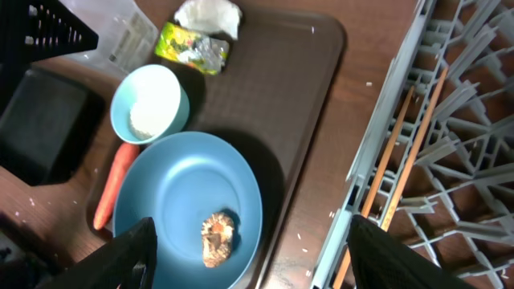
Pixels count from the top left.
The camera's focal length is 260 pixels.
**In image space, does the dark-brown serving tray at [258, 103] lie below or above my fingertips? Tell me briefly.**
The dark-brown serving tray at [258, 103] appears above the fingertips in the image.

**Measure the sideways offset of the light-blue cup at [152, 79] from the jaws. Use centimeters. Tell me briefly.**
Around 16 cm to the left.

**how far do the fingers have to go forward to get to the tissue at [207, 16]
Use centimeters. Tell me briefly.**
38 cm forward.

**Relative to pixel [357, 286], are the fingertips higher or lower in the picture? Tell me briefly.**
The fingertips are higher in the picture.

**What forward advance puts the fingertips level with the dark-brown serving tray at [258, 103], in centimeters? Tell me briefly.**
29 cm along the approach axis.

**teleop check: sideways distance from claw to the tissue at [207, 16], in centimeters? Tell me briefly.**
From here, 8 cm to the left.

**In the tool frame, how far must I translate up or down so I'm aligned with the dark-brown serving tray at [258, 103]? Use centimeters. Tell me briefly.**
It's 3 cm down in the gripper's frame.

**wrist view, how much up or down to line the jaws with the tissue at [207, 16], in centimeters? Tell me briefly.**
Should be 8 cm up.

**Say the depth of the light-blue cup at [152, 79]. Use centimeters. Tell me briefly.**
The light-blue cup at [152, 79] sits about 40 cm away.

